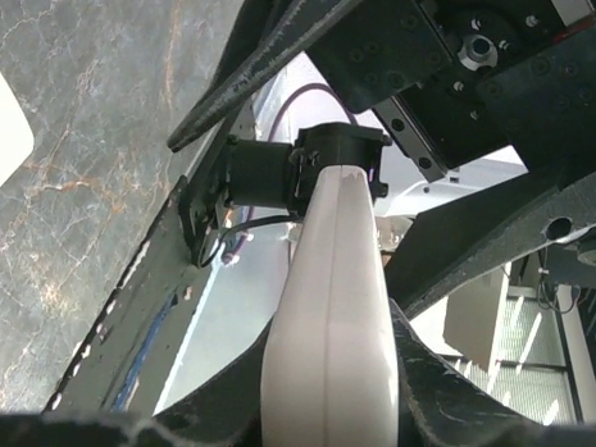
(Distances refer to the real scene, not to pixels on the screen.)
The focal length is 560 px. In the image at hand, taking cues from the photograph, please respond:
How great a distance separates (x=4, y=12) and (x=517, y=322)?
570.5 centimetres

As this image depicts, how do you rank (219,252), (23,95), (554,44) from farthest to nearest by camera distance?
1. (219,252)
2. (23,95)
3. (554,44)

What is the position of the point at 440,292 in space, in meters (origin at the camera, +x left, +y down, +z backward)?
(-0.048, 0.023, -0.181)

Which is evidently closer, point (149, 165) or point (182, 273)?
point (149, 165)

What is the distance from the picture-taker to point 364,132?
0.484 meters

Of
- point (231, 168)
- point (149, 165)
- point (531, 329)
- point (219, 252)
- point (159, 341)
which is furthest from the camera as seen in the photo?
point (531, 329)

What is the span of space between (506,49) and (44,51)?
20.4 cm

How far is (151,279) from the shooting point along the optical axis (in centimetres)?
40.3

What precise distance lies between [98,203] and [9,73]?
0.308 feet

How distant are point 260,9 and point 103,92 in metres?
0.156

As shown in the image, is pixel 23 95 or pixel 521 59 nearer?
pixel 521 59

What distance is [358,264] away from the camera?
0.091 meters

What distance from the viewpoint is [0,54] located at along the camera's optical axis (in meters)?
0.238

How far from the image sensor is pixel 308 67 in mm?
781

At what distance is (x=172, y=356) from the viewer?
0.448 m

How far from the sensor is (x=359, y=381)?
2.68 inches

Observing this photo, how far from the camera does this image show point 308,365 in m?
0.070

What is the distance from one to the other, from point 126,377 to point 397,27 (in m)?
0.291

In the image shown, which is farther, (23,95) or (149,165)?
(149,165)

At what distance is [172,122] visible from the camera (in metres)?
0.416

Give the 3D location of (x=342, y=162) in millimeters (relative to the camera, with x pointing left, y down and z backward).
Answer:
(-39, -53, -477)

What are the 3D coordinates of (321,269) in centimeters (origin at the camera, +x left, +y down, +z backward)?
(-0.4, 0.7, -8.8)

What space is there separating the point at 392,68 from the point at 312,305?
5.58 inches
